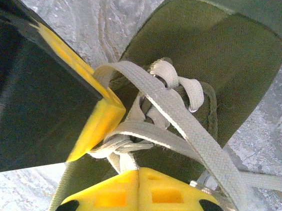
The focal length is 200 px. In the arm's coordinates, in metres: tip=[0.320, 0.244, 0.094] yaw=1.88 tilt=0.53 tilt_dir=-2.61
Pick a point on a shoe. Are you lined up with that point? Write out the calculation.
Shoe: pixel (225, 50)
Going straight down, the gripper lands at: (144, 163)
Gap right in the image ~ 0.055 m
Gap up in the image ~ 0.073 m
Image right, in the arm's axes = (cos(yaw), sin(yaw)) = (cos(1.88), sin(1.88)) = (-0.304, 0.953)
Image up, in the arm's axes = (-sin(yaw), cos(yaw)) = (-0.953, -0.304)
Move = gap right * image right + gap up * image up = 0.055 * (-0.304, 0.953) + 0.073 * (-0.953, -0.304) = (-0.086, 0.030) m
Target = tip + move = (0.320, 0.244) + (-0.086, 0.030) = (0.234, 0.274) m
Length of the move = sqrt((-0.086)**2 + 0.030**2) = 0.091 m
Lined up (within 0.02 m)? 0.091 >= 0.02, so no
